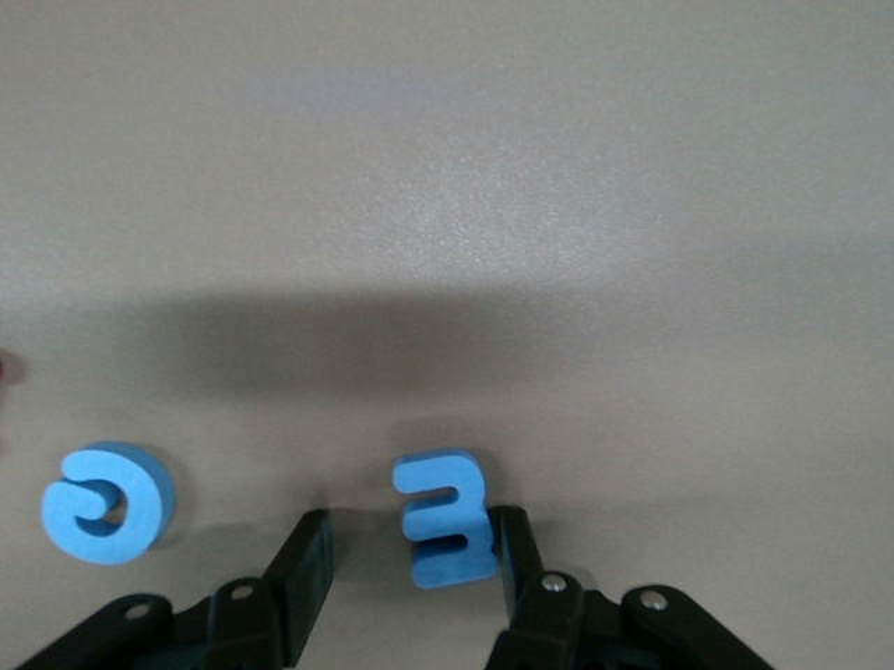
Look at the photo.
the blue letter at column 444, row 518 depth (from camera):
0.144 meters
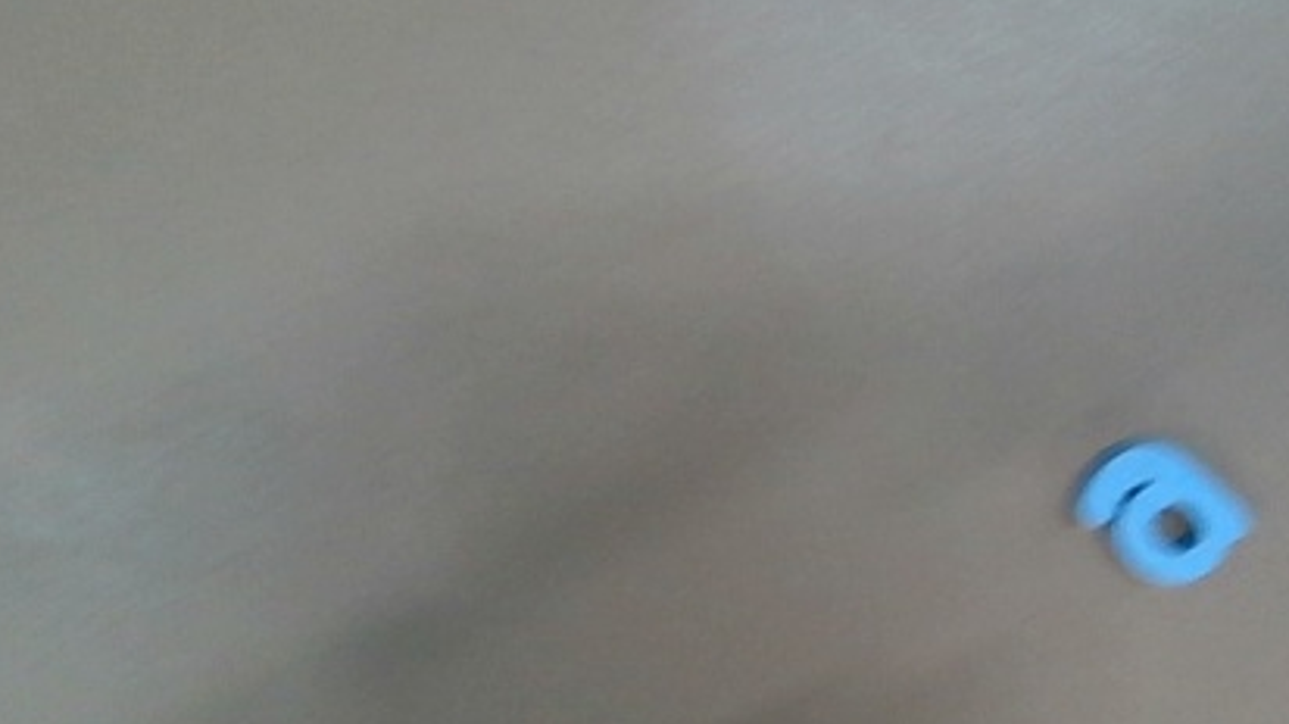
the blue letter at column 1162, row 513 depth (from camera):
0.261 meters
